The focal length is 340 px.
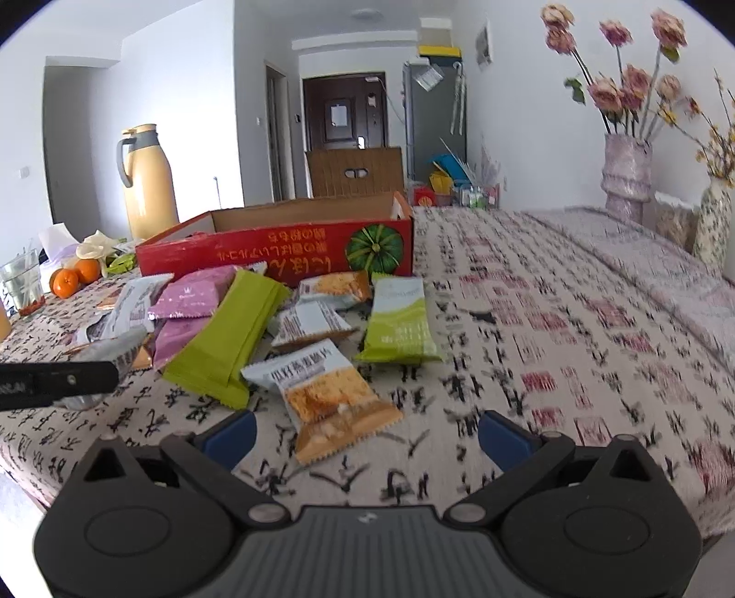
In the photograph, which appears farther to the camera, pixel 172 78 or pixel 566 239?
pixel 172 78

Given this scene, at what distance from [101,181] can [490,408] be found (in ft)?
13.50

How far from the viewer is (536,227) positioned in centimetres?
61.7

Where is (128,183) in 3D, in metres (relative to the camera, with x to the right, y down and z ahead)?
(-0.581, -0.359, 0.618)

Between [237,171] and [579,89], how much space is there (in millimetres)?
2732

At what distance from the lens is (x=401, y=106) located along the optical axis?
400.4 cm

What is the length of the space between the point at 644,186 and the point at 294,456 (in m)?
0.84

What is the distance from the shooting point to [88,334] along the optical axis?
24.6 cm

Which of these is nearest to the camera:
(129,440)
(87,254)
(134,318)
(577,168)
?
(129,440)

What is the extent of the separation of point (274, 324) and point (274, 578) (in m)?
0.23

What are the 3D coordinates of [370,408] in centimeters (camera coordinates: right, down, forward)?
(0.1, 4.1, 18.0)

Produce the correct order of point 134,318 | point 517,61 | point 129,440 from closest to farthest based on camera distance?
1. point 129,440
2. point 134,318
3. point 517,61

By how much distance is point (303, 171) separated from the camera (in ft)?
14.18

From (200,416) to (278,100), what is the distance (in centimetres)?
442.7

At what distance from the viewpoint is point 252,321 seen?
237mm

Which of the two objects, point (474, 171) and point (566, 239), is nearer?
point (566, 239)

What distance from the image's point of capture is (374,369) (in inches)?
8.94

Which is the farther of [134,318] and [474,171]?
[474,171]

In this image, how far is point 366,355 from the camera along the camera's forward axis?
217 millimetres

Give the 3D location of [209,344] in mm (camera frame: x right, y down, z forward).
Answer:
(-103, 8, 204)

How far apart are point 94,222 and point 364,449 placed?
167.23 inches

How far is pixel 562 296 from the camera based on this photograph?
0.32 meters

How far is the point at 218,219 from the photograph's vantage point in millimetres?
534
